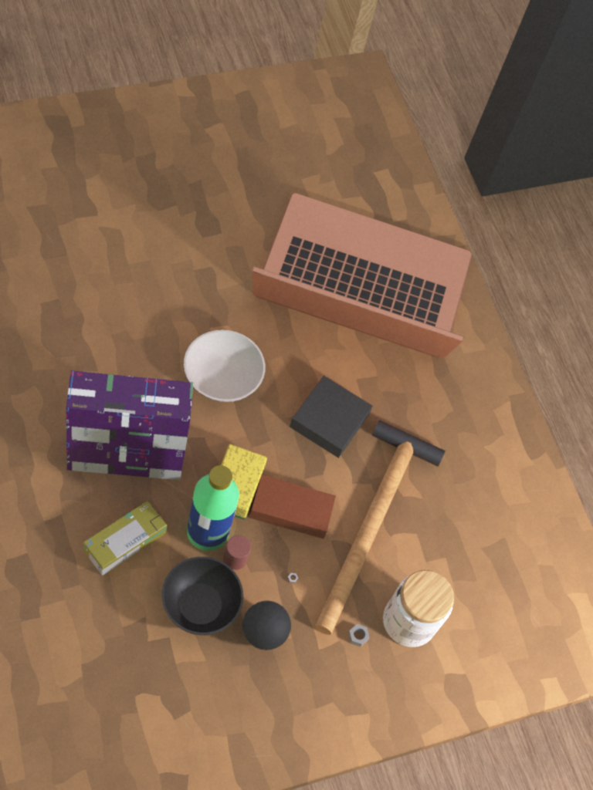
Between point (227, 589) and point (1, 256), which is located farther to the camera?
point (1, 256)

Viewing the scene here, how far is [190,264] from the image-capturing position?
2.046 m

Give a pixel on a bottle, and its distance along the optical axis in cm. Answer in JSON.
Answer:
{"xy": [212, 509], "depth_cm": 170.1}

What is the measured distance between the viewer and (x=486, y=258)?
301.0 centimetres

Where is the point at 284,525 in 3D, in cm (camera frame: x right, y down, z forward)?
(-1.7, 18.9, 184.9)

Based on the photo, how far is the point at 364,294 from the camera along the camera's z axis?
80.86 inches

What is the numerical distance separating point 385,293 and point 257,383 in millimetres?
279

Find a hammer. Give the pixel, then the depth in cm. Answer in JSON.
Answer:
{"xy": [375, 515], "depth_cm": 185.9}

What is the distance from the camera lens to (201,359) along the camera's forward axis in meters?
1.959

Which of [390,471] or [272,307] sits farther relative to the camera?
[272,307]

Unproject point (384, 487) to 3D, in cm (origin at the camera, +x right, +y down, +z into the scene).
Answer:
(12.9, 13.7, 188.4)

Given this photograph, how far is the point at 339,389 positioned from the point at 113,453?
1.203ft

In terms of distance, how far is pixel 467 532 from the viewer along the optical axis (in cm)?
189.7

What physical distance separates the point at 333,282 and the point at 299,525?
43.2 centimetres

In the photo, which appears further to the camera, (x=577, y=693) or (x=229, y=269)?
(x=229, y=269)

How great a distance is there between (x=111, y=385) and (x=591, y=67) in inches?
60.54

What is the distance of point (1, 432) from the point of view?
6.103 ft

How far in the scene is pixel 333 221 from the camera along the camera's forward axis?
6.937ft

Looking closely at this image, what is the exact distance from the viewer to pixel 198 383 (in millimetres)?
1935
